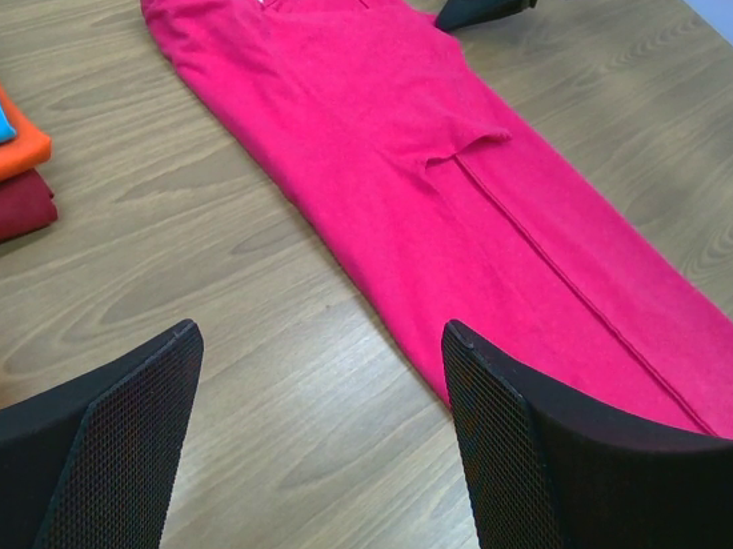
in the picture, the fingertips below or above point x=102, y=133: below
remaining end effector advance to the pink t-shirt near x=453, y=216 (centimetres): 21.8
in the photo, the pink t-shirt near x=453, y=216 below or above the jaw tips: above
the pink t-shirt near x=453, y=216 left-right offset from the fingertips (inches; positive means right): +3.8
